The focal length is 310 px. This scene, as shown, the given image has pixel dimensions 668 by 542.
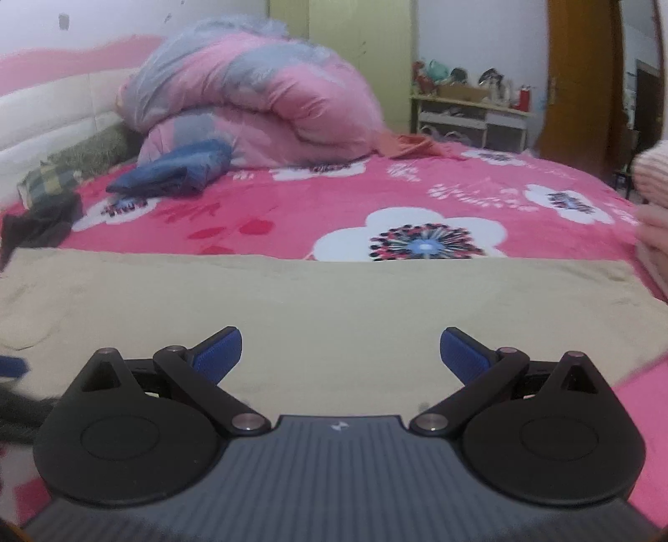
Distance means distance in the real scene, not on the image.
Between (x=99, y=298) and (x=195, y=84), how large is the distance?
2.142 ft

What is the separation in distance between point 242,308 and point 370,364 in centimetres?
12.4

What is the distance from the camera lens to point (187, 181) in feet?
1.770

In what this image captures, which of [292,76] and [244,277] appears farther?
[292,76]

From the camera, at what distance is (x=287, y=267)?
327mm

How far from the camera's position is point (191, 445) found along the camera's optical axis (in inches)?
1.88

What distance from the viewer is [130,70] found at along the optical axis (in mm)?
953

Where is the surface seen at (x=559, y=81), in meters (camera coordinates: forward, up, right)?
(1.457, 1.193, 1.482)

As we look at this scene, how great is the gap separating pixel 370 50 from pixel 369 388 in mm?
2204

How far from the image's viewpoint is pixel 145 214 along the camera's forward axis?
20.19 inches

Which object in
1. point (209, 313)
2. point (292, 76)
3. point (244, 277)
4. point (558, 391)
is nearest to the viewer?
point (558, 391)

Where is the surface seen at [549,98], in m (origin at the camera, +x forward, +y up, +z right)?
(1.542, 1.082, 1.412)

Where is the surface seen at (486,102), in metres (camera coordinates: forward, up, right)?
(1.745, 1.053, 0.987)

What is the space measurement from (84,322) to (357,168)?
618mm

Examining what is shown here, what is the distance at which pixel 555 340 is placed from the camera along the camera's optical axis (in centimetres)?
21.5

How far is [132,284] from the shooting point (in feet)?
0.936

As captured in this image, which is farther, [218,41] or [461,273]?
[218,41]

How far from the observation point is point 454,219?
0.447 m

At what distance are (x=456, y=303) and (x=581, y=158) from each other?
2361 mm

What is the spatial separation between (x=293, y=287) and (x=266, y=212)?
9.27 inches

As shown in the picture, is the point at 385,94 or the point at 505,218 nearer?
the point at 505,218

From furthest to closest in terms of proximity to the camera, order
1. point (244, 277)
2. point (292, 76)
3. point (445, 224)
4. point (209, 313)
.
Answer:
point (292, 76) > point (445, 224) > point (244, 277) > point (209, 313)

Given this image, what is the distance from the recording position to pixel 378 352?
220 mm
